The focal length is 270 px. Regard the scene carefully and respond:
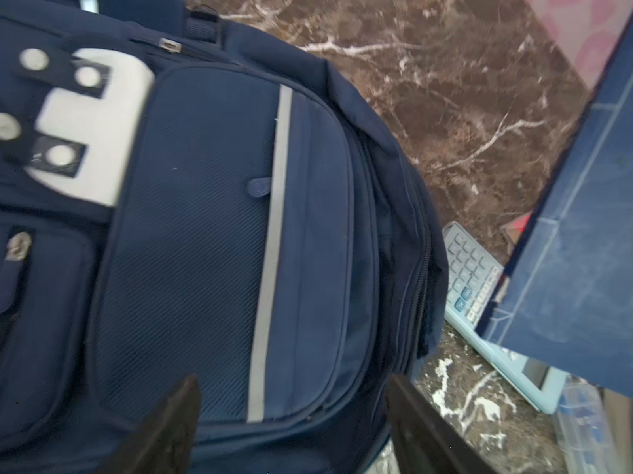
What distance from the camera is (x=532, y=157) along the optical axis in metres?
0.369

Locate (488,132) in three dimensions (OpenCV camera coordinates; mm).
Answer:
(216, -124, 360)

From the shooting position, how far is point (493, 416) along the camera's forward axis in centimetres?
25.7

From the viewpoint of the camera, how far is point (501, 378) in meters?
0.270

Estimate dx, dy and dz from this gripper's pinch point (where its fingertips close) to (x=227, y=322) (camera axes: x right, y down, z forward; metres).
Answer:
(-0.048, 0.000, 0.072)

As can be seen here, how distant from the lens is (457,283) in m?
0.264

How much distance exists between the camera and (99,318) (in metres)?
0.144

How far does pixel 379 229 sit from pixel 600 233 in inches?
4.47

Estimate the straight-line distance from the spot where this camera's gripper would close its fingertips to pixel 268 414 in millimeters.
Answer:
80

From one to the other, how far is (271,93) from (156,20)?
0.375 ft

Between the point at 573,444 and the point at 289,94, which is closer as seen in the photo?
the point at 289,94

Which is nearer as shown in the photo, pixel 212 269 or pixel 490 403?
pixel 212 269

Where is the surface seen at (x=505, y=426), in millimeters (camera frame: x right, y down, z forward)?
(169, 161, 258)

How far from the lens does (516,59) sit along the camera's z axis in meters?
0.421

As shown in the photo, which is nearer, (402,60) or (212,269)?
(212,269)

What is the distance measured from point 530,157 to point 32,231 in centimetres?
50.9

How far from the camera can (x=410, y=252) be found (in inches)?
7.92

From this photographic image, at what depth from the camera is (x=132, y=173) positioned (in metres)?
0.170

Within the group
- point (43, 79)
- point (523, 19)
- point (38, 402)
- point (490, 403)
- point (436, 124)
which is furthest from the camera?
point (523, 19)

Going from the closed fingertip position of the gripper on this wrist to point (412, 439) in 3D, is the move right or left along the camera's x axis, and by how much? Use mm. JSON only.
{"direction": "right", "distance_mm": 37}

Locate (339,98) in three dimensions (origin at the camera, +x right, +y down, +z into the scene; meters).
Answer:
(0.018, -0.110, 0.229)

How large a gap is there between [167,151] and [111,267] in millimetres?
82

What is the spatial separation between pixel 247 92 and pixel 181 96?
0.050 m

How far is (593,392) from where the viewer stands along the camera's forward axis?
0.279m

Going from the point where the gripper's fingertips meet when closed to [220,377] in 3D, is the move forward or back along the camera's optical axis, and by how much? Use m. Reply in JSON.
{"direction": "forward", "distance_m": 0.062}

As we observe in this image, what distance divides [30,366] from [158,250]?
0.280 ft

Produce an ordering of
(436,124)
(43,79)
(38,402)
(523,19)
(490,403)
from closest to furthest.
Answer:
(38,402) → (43,79) → (490,403) → (436,124) → (523,19)
